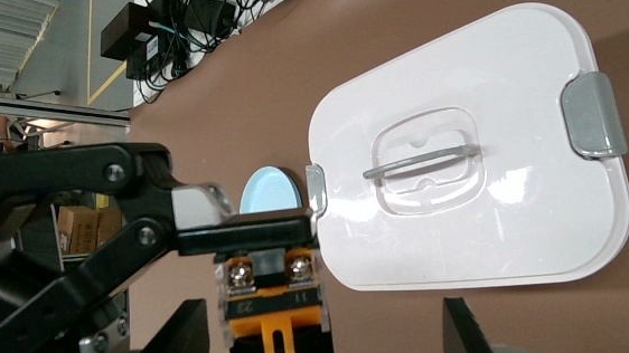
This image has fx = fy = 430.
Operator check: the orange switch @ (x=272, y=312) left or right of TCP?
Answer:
Left
